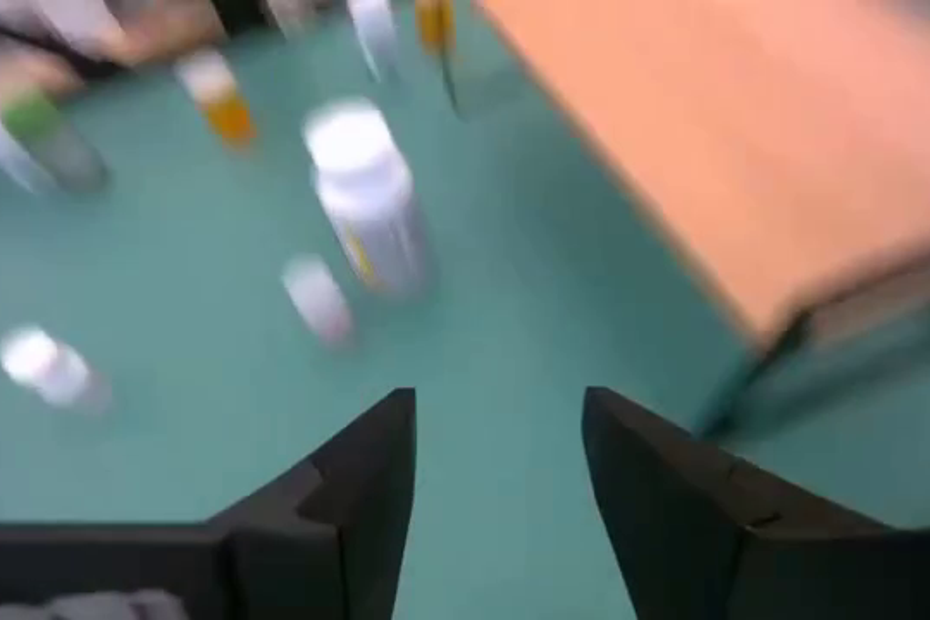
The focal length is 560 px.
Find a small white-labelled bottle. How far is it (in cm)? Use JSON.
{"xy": [47, 367], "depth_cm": 36.7}
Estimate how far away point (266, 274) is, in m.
0.465
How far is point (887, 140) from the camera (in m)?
0.260
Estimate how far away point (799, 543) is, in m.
0.050
